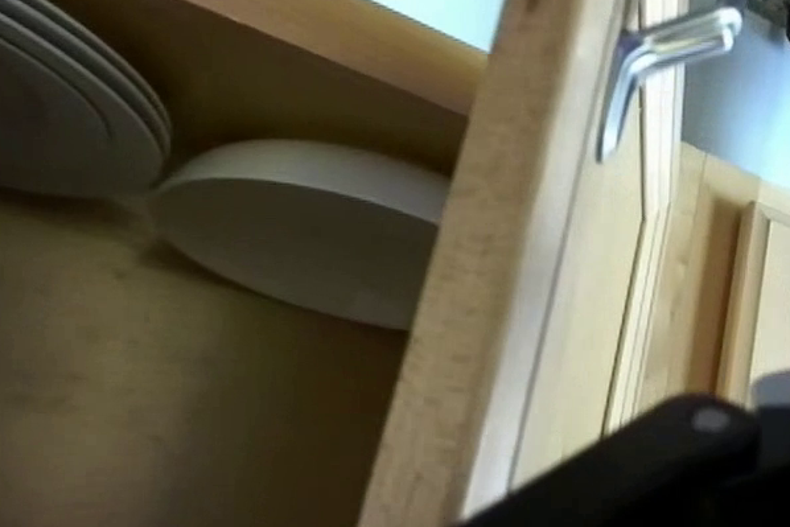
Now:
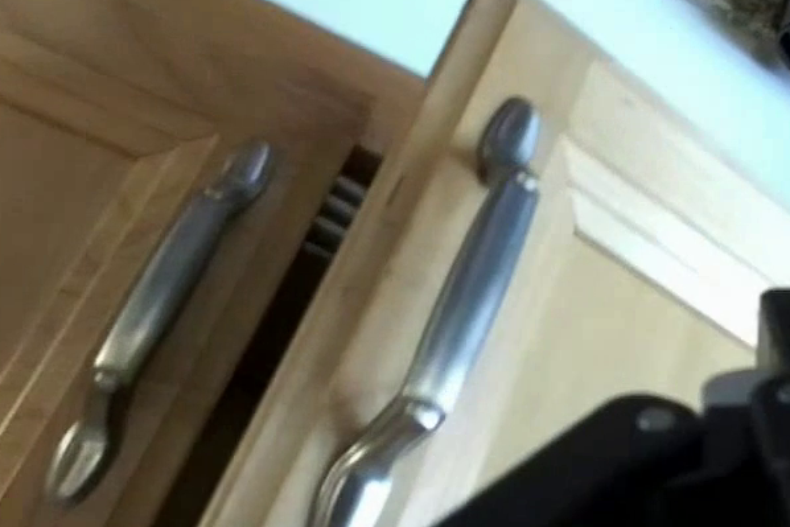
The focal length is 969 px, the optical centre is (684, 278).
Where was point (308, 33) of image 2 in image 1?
out of view
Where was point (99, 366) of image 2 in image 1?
out of view
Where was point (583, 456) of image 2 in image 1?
on the gripper
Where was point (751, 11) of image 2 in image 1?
out of view
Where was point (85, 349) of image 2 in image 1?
out of view
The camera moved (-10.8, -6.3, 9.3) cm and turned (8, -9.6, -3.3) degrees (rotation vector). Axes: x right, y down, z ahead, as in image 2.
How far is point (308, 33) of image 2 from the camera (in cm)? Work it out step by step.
Match in image 1: out of view, so can't triangulate
Depth by eye ≈ 37.1 cm
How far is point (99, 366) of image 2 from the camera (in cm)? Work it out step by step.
Match in image 1: out of view, so can't triangulate
Depth by eye ≈ 27.9 cm
